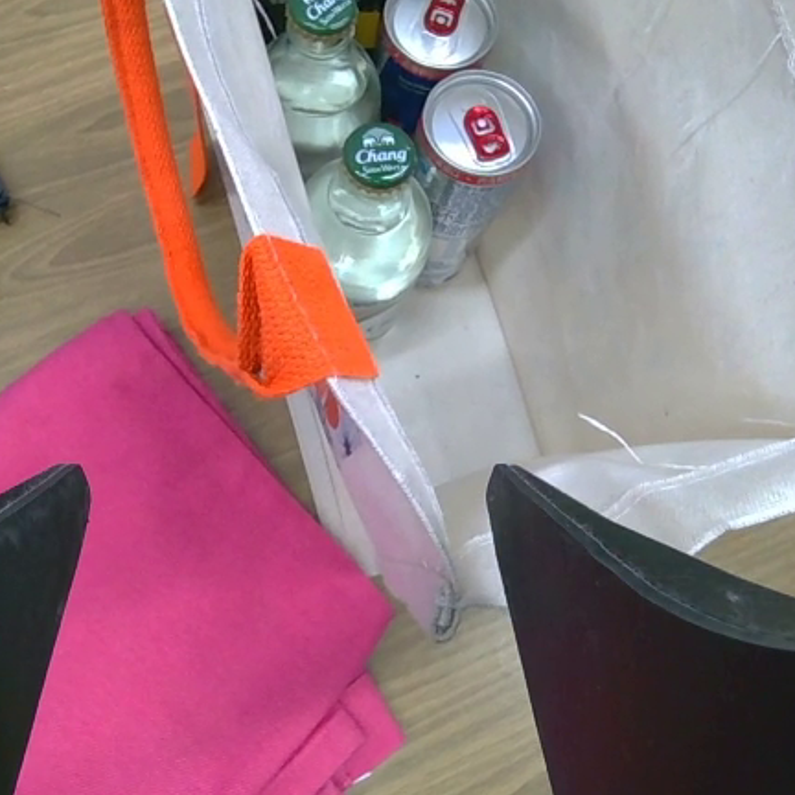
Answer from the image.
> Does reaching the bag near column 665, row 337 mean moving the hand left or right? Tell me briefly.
That's right.
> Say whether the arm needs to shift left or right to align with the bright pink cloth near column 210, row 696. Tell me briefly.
Looks like left.
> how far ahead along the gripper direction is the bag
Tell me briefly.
112 mm ahead.
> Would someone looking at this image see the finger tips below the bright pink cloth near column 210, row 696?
No.
